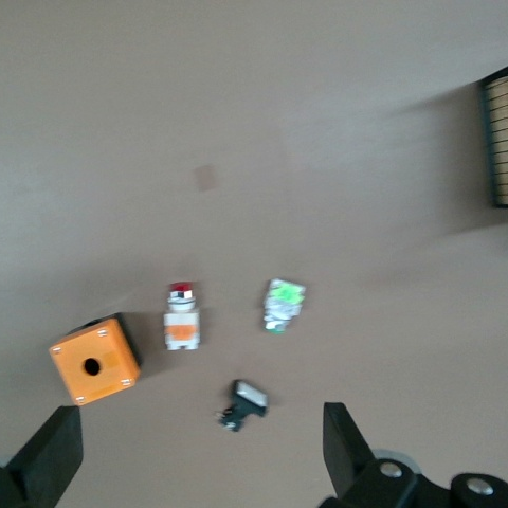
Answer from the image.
Should the end effector go left or right so it's aligned with the orange box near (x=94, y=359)?
=> Left.
How deep is the orange box relative to the fingertips, in the gripper's pointing direction? [centimetres]
=> 30.7cm.
